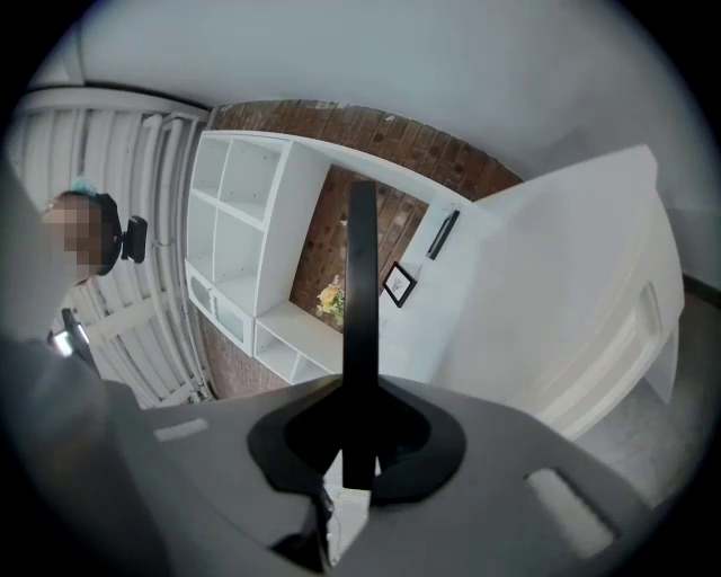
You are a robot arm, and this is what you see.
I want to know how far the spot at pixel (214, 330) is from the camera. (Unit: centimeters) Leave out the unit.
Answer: 146.3
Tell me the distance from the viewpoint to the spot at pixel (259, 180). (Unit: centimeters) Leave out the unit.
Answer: 64.0
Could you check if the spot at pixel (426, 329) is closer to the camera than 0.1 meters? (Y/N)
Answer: N
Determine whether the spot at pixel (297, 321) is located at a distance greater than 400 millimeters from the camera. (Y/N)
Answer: Y
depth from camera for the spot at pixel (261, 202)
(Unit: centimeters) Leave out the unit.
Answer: 72.1
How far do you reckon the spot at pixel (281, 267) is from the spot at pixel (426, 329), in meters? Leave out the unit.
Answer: 0.627
